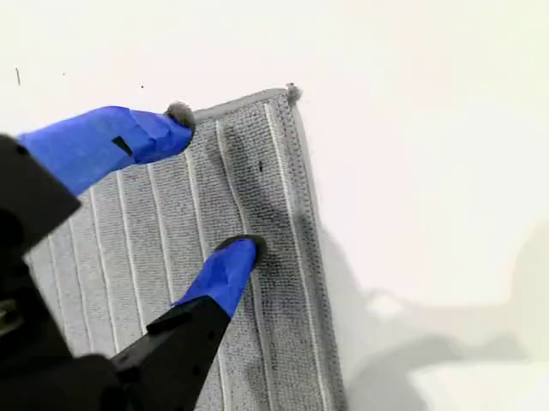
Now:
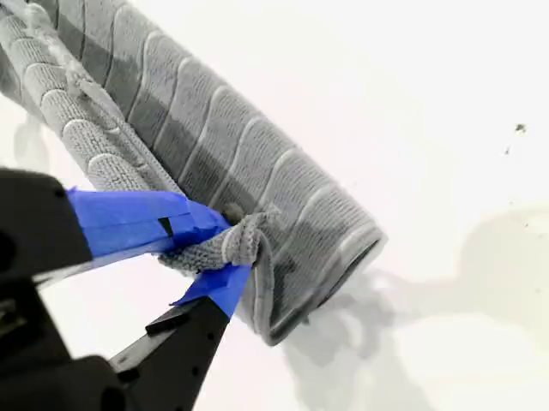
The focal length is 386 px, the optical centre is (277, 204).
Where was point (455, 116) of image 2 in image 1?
out of view
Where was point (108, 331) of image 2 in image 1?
out of view
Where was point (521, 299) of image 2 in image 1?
out of view
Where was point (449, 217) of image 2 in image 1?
out of view
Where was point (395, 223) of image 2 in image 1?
out of view
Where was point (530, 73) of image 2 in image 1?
out of view
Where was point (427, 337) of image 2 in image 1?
out of view
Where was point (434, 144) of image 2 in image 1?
out of view
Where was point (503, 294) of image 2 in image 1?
out of view
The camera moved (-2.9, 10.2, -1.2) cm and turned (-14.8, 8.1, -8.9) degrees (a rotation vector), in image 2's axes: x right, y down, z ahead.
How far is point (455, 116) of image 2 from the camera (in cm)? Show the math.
Same point in image 1: out of view, so can't triangulate
Depth by eye ≈ 15.9 cm
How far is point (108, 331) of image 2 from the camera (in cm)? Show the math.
Same point in image 1: out of view, so can't triangulate
Depth by eye ≈ 26.6 cm
